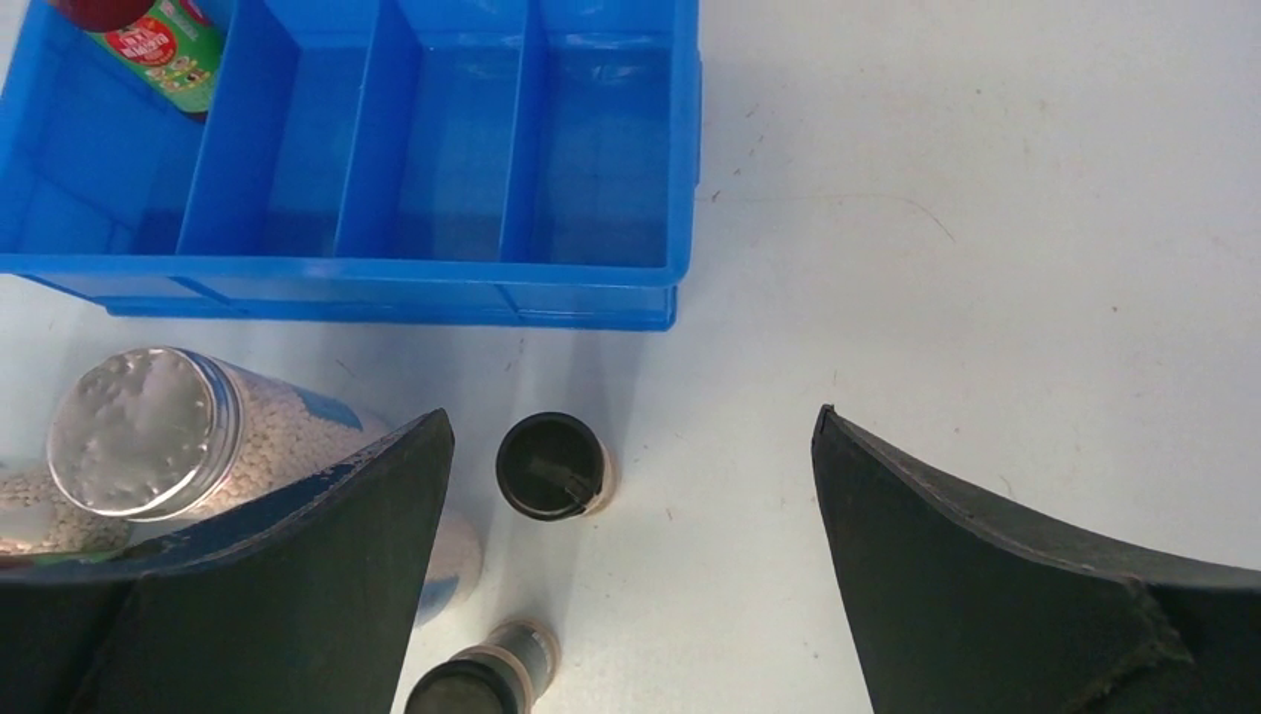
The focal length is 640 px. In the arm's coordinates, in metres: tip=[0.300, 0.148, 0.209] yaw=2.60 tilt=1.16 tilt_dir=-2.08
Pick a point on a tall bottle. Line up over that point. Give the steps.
Tall bottle: at (155, 33)
Spot straight below the gripper: (658, 487)
Error right in the picture ≈ -0.259 m
Error up in the picture ≈ 0.228 m
Picture right, in the arm's axes = (cos(yaw), sin(yaw)) = (cos(2.60), sin(2.60)) = (-0.857, 0.516)
Picture up, in the arm's axes = (-sin(yaw), cos(yaw)) = (-0.516, -0.857)
Move = error right × picture right + error up × picture up = -0.259 × (-0.857, 0.516) + 0.228 × (-0.516, -0.857) = (0.104, -0.329) m
New position = tip + move = (0.300, 0.148) + (0.104, -0.329) = (0.404, -0.181) m
Length of the move = √(0.104² + (-0.329)²) = 0.345 m
Already lined up (within 0.02 m)? 0.345 ≥ 0.02, so no
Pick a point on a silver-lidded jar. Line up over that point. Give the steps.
Silver-lidded jar: at (186, 435)
Spot straight below the gripper: (658, 487)
Error right in the picture ≈ -0.148 m
Error up in the picture ≈ 0.007 m
Picture right, in the arm's axes = (cos(yaw), sin(yaw)) = (cos(2.60), sin(2.60)) = (-0.857, 0.516)
Picture up, in the arm's axes = (-sin(yaw), cos(yaw)) = (-0.516, -0.857)
Move = error right × picture right + error up × picture up = -0.148 × (-0.857, 0.516) + 0.007 × (-0.516, -0.857) = (0.123, -0.082) m
New position = tip + move = (0.300, 0.148) + (0.123, -0.082) = (0.423, 0.066) m
Length of the move = √(0.123² + (-0.082)²) = 0.148 m
Already lined up (within 0.02 m)? 0.148 ≥ 0.02, so no
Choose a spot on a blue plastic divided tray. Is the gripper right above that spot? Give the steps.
Blue plastic divided tray: at (434, 170)
Spot straight below the gripper: (658, 487)
Error right in the picture ≈ -0.133 m
Error up in the picture ≈ 0.188 m
Picture right, in the arm's axes = (cos(yaw), sin(yaw)) = (cos(2.60), sin(2.60)) = (-0.857, 0.516)
Picture up, in the arm's axes = (-sin(yaw), cos(yaw)) = (-0.516, -0.857)
Move = error right × picture right + error up × picture up = -0.133 × (-0.857, 0.516) + 0.188 × (-0.516, -0.857) = (0.017, -0.230) m
New position = tip + move = (0.300, 0.148) + (0.017, -0.230) = (0.317, -0.082) m
Length of the move = √(0.017² + (-0.230)²) = 0.231 m
Lined up (within 0.02 m)? 0.231 ≥ 0.02, so no
